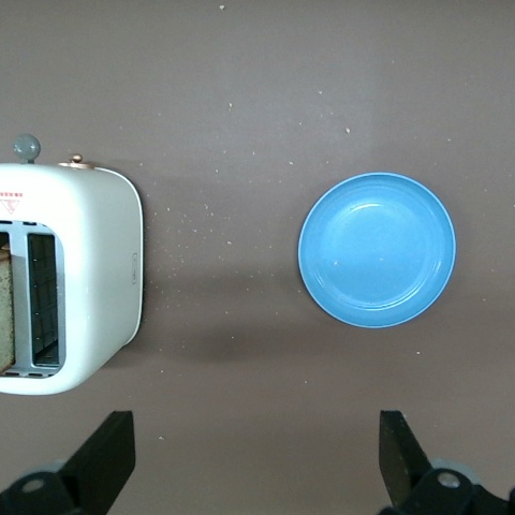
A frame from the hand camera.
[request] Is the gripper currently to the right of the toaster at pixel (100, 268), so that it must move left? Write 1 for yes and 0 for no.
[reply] 1
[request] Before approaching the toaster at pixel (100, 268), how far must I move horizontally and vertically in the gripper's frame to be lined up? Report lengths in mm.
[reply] 170 left / 35 up
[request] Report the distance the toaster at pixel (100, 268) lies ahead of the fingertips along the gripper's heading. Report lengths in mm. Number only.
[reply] 244
